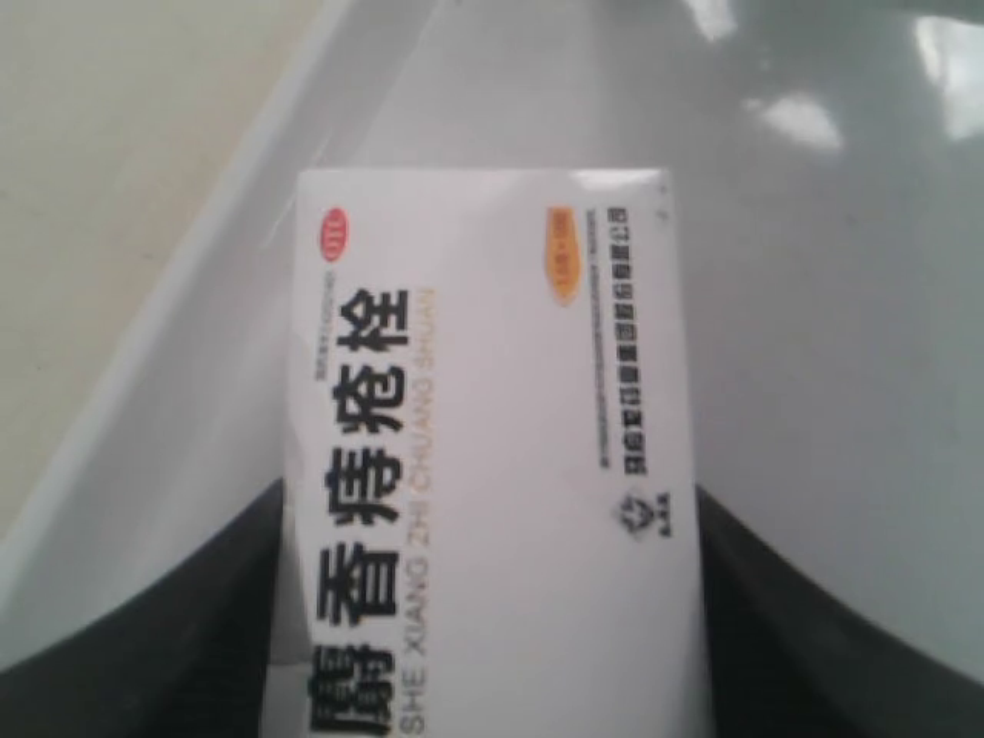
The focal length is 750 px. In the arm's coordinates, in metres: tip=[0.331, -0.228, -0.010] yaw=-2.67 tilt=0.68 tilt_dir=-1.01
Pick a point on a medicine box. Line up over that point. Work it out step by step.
Medicine box: pixel (492, 463)
Where the gripper would land: (499, 536)
Gap right in the image ≈ 0.001 m
Gap up in the image ≈ 0.008 m
Image right, in the arm's axes = (cos(yaw), sin(yaw)) = (cos(-2.67), sin(-2.67)) = (-0.891, -0.454)
Image up, in the arm's axes = (-sin(yaw), cos(yaw)) = (0.454, -0.891)
Move = gap right * image right + gap up * image up = 0.001 * (-0.891, -0.454) + 0.008 * (0.454, -0.891) = (0.003, -0.008) m
Target = tip + move = (0.331, -0.228) + (0.003, -0.008) = (0.334, -0.236) m
Distance to move = sqrt(0.003^2 + (-0.008)^2) = 0.009 m
Lined up before moving (within 0.02 m)? 0.009 < 0.02, so yes
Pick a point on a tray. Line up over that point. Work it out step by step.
Tray: pixel (831, 308)
Where the gripper would land: (499, 536)
Gap right in the image ≈ 0.061 m
Gap up in the image ≈ 0.042 m
Image right, in the arm's axes = (cos(yaw), sin(yaw)) = (cos(-2.67), sin(-2.67)) = (-0.891, -0.454)
Image up, in the arm's axes = (-sin(yaw), cos(yaw)) = (0.454, -0.891)
Move = gap right * image right + gap up * image up = 0.061 * (-0.891, -0.454) + 0.042 * (0.454, -0.891) = (-0.035, -0.065) m
Target = tip + move = (0.331, -0.228) + (-0.035, -0.065) = (0.296, -0.293) m
Distance to move = sqrt((-0.035)^2 + (-0.065)^2) = 0.074 m
Lined up before moving (within 0.02 m)? 0.074 >= 0.02, so no
